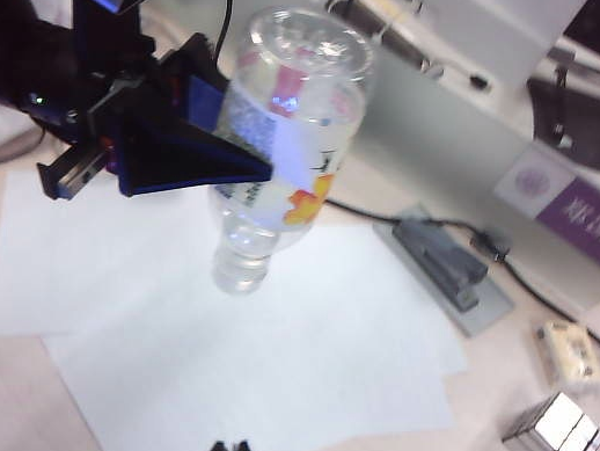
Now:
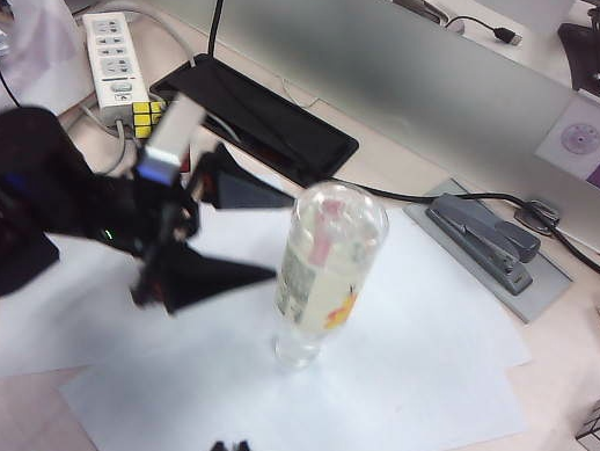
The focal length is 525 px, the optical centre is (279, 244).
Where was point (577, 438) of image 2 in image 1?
[503, 441]
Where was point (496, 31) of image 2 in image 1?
[471, 79]
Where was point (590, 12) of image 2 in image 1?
[555, 71]
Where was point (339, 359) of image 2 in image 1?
[303, 353]
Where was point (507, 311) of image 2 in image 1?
[453, 325]
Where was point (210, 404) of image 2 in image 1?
[183, 380]
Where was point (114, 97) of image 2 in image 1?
hidden
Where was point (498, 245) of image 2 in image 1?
[452, 266]
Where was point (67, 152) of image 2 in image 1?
moved
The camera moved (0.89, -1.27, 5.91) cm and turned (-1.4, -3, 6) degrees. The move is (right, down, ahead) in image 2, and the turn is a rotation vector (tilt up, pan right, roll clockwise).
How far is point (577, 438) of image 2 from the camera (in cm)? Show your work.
Same point in image 1: (503, 441)
Lens distortion: small
With the camera's turn undone = (503, 441) rotated by (1.4, 3, -6) degrees = (553, 405)
Disparity in y = 405 - 438 = -33 px
Pixels from centre = 405 - 244 = 161 px
Depth = (focal length × move down - pixels from centre × move ahead) / disparity = (525 × (-1.27) - 161 × 5.91) / (-33) = (-666.75 - 951.51) / (-33) = -1618.26 / (-33) = 49.0 cm
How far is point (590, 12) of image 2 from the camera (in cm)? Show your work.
Same point in image 1: (555, 71)
Lens distortion: small
With the camera's turn undone = (555, 71) rotated by (1.4, 3, -6) degrees = (573, 21)
Disparity in x = 573 - 590 = -17 px
Pixels from centre = 573 - 279 = 294 px
Depth = (focal length × move right - pixels from centre × move ahead) / disparity = (525 × 0.89 - 294 × 5.91) / (-17) = (467.25 - 1737.54) / (-17) = -1270.29 / (-17) = 74.7 cm
